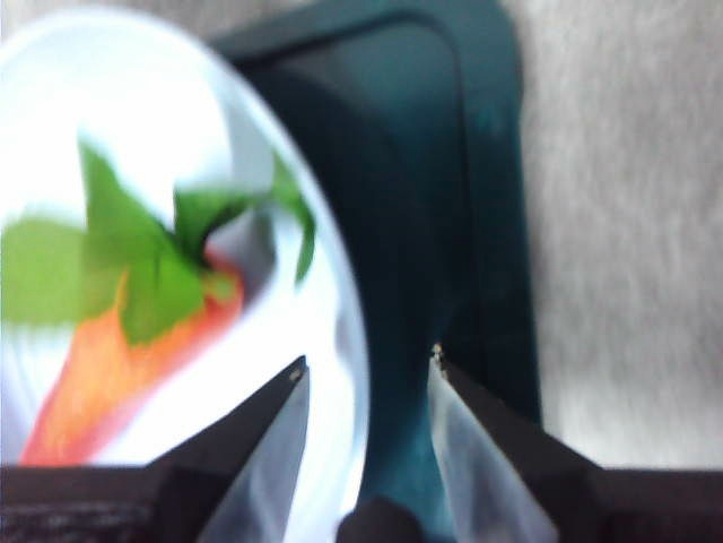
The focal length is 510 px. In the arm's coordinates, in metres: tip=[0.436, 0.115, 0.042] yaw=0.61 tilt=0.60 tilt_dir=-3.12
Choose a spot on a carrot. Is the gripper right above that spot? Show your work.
Carrot: at (109, 378)
Where the gripper would land: (374, 392)
Gap right in the image ≈ -0.078 m
Gap up in the image ≈ -0.004 m
Image right, in the arm's axes = (cos(yaw), sin(yaw)) = (cos(0.61), sin(0.61)) = (0.820, 0.573)
Image up, in the arm's axes = (-sin(yaw), cos(yaw)) = (-0.573, 0.820)
Move = gap right × image right + gap up × image up = -0.078 × (0.820, 0.573) + (-0.004) × (-0.573, 0.820) = (-0.062, -0.048) m
Goal = tip + move = (0.436, 0.115) + (-0.062, -0.048) = (0.374, 0.067) m
Distance to move = √((-0.062)² + (-0.048)²) = 0.078 m
Lined up (within 0.02 m)? 0.078 ≥ 0.02, so no
